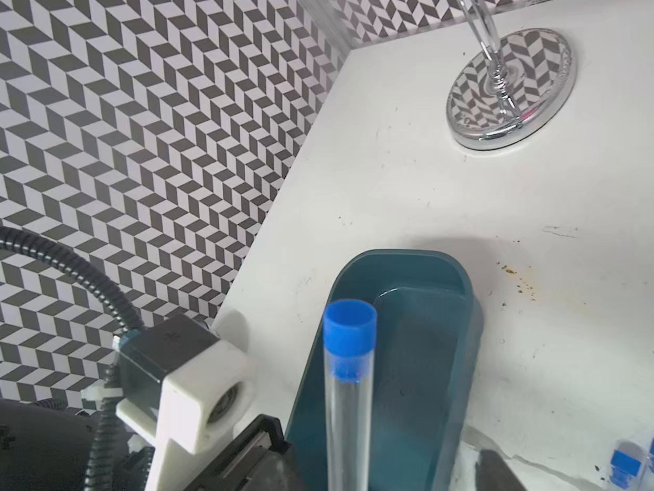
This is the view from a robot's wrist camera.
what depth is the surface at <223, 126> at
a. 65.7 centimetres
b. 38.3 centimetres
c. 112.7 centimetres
a
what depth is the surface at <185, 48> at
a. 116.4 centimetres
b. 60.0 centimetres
b
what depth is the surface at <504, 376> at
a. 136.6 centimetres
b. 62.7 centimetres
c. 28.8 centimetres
c
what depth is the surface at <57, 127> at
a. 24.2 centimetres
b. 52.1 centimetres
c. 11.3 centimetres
b
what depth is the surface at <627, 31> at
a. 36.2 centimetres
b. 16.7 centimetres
a
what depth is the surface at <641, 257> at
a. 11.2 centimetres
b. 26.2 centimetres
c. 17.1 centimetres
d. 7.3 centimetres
b
